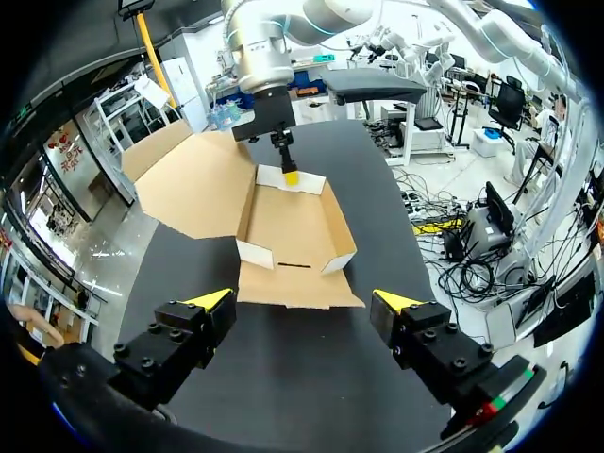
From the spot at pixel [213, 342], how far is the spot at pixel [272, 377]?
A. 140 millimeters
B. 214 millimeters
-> B
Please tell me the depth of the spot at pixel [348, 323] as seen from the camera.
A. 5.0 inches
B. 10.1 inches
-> B
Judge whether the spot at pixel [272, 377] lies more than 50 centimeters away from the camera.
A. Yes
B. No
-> B
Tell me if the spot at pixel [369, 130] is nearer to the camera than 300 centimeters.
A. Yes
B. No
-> A
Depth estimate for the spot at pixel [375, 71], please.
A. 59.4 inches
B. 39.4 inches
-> A
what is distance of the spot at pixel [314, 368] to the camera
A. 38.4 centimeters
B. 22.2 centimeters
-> B
